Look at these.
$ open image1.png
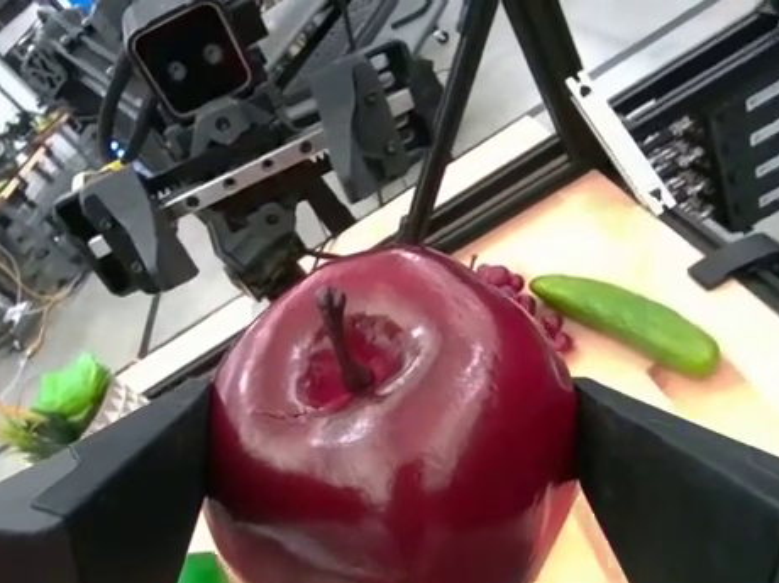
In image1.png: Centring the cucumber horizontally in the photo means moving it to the left.
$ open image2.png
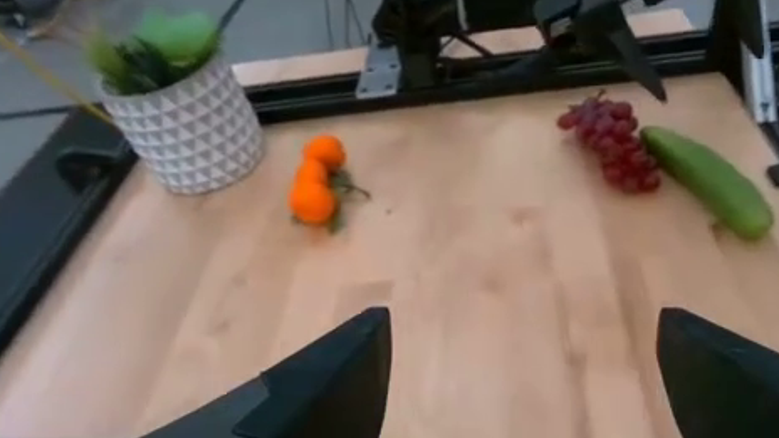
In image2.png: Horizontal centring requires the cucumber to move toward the left.
